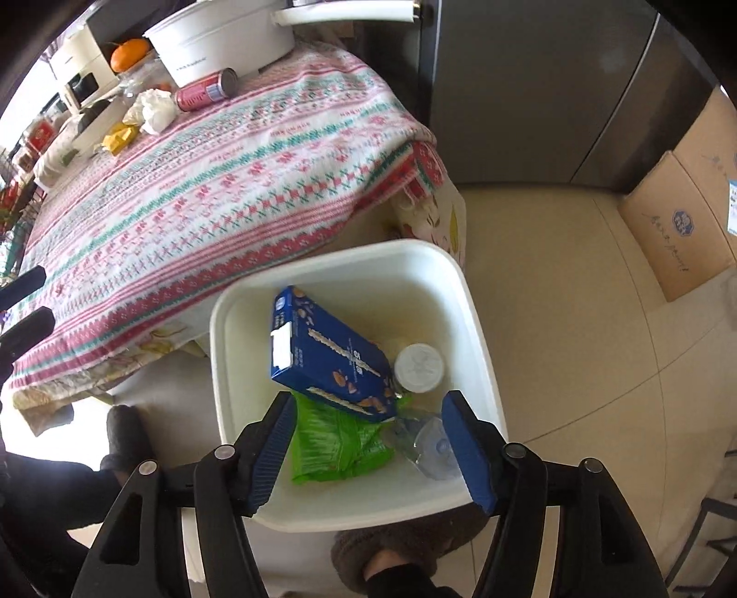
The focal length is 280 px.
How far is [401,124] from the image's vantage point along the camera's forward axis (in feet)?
0.61

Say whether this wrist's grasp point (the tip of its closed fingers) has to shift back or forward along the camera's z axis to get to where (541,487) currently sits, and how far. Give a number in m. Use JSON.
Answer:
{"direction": "back", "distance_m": 0.074}

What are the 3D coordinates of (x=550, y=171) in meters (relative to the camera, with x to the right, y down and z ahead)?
(0.407, -0.344, 0.476)

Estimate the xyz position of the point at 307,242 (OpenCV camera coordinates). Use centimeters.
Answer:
(-4.9, -6.4, 21.2)

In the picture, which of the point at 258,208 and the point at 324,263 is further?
the point at 324,263

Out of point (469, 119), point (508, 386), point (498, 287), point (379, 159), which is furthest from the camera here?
point (498, 287)

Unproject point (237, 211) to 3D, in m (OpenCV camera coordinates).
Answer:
(-0.101, -0.086, 0.188)

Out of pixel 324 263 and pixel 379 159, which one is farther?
pixel 324 263

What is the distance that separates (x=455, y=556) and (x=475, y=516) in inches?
5.09

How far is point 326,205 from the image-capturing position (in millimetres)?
195

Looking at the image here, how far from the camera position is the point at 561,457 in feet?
1.32

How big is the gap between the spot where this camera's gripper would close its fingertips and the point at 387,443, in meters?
0.15

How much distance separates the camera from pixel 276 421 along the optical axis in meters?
0.09

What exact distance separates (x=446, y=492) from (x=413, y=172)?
257mm

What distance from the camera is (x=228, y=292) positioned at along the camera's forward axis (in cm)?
22.8

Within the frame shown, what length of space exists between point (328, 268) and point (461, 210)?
22.1 centimetres

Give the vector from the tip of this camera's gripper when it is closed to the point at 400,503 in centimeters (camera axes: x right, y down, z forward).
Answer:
(2.3, 10.6, 6.2)

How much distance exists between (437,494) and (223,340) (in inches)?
8.75

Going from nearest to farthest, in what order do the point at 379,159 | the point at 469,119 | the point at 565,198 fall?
the point at 379,159 < the point at 469,119 < the point at 565,198

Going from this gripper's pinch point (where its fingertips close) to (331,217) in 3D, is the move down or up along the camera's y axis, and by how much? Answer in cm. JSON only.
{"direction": "up", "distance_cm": 11.5}

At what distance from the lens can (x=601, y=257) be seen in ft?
1.65

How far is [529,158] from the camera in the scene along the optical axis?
43.5cm

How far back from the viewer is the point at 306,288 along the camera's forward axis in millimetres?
260

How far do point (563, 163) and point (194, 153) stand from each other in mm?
684

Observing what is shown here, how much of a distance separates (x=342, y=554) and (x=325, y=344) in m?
0.32

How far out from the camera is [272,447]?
0.271 ft

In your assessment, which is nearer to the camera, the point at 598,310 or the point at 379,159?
the point at 379,159
